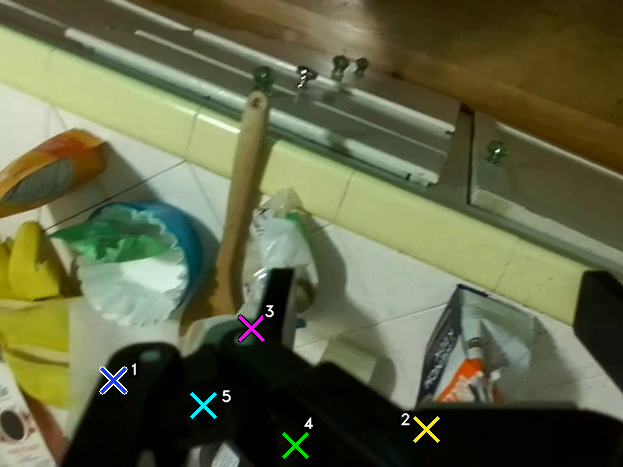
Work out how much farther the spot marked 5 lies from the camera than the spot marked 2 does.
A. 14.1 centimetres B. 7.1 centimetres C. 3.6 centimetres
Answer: C. 3.6 centimetres
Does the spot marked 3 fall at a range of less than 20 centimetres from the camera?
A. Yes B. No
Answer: A. Yes
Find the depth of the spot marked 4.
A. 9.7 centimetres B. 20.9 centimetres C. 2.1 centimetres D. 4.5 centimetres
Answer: A. 9.7 centimetres
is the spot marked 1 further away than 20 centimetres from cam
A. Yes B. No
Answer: B. No
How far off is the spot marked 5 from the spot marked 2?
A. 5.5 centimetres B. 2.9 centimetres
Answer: A. 5.5 centimetres
